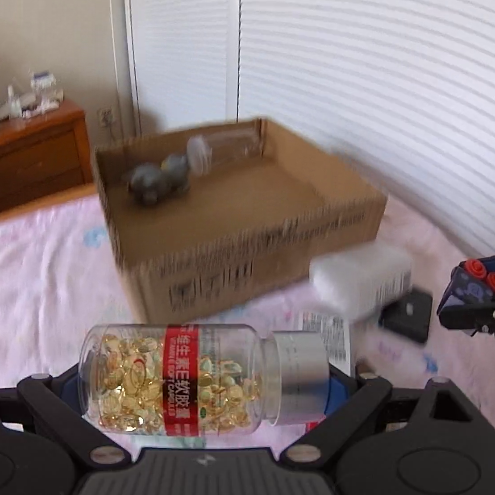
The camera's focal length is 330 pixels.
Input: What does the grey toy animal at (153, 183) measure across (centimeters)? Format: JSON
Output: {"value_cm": 4.1}
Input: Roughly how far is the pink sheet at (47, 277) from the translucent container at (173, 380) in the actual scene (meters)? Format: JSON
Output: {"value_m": 0.268}
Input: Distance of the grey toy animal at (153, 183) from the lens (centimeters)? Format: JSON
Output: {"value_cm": 35.4}
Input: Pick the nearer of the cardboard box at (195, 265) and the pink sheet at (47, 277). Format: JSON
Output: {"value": "cardboard box"}
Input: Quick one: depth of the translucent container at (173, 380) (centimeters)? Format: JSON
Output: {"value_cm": 10.6}
